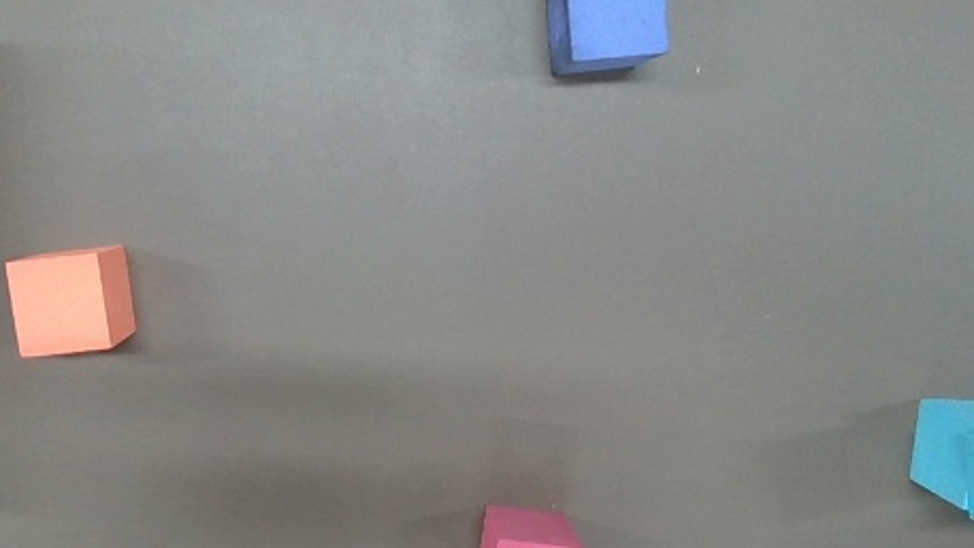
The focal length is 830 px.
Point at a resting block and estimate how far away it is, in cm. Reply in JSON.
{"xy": [604, 3], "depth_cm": 49.1}
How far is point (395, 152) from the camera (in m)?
0.564
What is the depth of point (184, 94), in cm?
55.8
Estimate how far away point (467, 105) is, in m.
0.559
